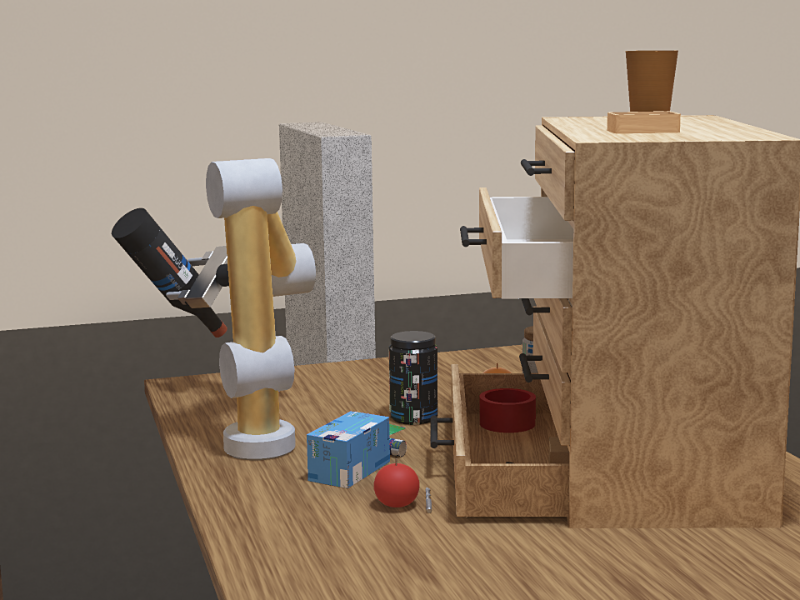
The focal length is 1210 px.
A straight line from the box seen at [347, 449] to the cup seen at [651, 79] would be 0.68 meters long.
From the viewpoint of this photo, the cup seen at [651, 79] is 1.70 meters away.
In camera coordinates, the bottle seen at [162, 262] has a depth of 2.19 meters.
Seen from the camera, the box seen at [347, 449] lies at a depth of 1.76 meters.
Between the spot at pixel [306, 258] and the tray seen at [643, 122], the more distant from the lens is the spot at pixel [306, 258].
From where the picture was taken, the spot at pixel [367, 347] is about 4.49 meters away.
